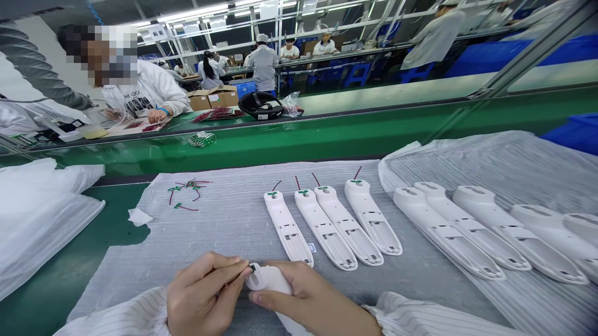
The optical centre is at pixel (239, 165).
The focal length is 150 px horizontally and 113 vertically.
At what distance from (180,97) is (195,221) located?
3.042 ft

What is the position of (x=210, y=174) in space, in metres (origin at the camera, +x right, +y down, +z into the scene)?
(-0.073, 0.029, 0.375)

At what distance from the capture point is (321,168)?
13.15 inches

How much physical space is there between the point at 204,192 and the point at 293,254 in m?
0.220

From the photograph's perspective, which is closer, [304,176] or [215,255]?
[215,255]

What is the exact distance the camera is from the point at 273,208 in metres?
0.262

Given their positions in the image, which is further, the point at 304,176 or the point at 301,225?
the point at 304,176

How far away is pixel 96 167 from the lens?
1.352 feet

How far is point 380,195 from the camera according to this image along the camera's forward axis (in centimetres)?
27.1

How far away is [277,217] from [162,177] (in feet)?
0.999

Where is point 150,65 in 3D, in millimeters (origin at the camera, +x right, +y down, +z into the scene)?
(-444, -671, 735)

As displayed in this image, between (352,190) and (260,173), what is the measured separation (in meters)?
0.179

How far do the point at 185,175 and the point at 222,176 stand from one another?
0.104 metres

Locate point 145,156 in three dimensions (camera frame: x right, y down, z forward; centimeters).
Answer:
(-54.4, -7.3, 85.6)

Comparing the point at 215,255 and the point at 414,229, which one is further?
the point at 414,229

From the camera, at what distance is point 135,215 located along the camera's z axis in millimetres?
299

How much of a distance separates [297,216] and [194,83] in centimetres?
419.4

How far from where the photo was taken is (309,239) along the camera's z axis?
8.94 inches

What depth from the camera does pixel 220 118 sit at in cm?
69.7

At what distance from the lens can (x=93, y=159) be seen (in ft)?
2.995

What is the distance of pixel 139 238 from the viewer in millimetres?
270
